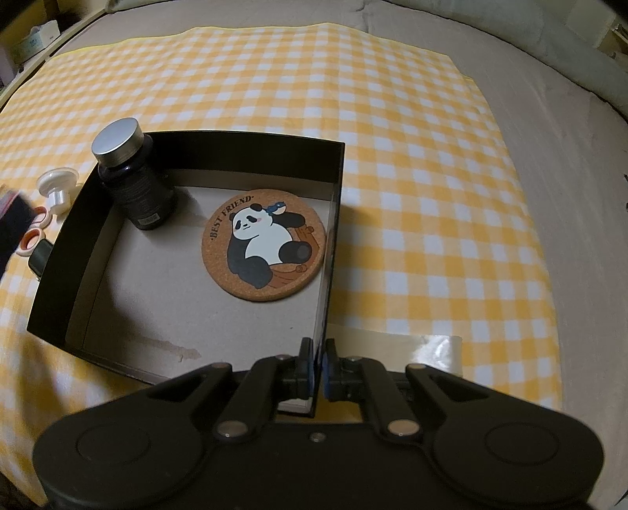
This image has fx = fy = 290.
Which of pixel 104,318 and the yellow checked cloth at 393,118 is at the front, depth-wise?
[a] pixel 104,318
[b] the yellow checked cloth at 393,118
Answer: a
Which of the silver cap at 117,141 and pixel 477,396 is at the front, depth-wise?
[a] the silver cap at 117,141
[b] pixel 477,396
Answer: b
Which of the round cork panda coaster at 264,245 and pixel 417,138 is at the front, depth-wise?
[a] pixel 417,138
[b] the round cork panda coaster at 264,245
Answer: b
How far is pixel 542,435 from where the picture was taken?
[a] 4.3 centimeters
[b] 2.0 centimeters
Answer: a
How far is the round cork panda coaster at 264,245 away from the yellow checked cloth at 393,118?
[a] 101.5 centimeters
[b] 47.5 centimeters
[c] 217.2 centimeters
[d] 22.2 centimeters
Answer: d
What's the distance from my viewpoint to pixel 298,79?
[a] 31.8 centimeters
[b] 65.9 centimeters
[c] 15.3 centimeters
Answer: a
